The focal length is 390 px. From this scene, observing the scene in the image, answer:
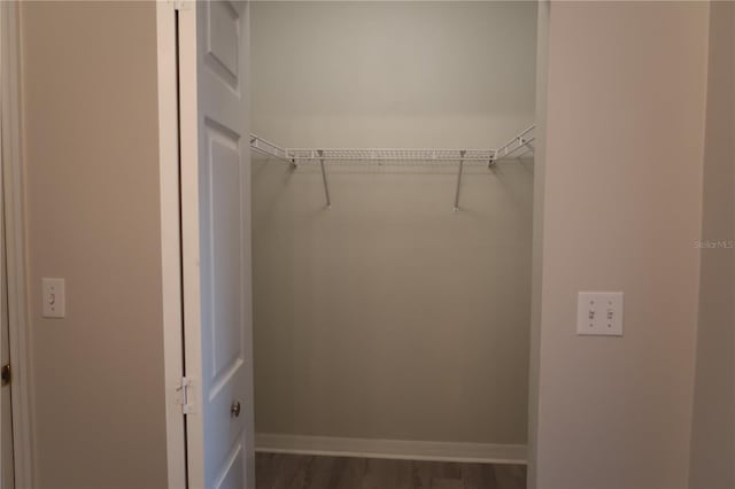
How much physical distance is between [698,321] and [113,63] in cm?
167

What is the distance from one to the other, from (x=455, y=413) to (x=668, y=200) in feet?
5.47

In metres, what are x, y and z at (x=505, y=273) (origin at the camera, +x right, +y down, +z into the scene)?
(0.76, 0.16, 2.17)

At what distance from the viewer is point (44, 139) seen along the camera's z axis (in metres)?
1.08

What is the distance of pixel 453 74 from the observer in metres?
2.12

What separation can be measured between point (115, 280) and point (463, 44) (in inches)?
77.6

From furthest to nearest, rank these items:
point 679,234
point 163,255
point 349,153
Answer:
point 349,153 → point 679,234 → point 163,255

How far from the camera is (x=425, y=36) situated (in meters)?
2.12

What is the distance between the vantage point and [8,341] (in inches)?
42.3

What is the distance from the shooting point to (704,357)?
0.97 m

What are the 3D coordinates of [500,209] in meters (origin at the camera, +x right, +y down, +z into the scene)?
(0.72, -0.19, 2.14)

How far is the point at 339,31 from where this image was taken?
2.15m

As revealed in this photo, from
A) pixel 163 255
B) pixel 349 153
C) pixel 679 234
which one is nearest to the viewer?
pixel 163 255

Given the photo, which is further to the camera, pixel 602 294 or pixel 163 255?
pixel 602 294

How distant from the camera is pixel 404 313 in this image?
7.32ft

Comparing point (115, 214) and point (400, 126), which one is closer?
point (115, 214)

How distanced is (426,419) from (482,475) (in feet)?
1.31

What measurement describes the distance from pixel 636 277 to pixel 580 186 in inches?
10.9

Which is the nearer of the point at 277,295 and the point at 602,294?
the point at 602,294

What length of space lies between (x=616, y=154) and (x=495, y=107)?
121 cm

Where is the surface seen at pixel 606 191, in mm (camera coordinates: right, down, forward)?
(619, -138, 1019)

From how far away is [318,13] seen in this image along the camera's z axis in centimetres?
216

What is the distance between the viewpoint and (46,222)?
1092 mm
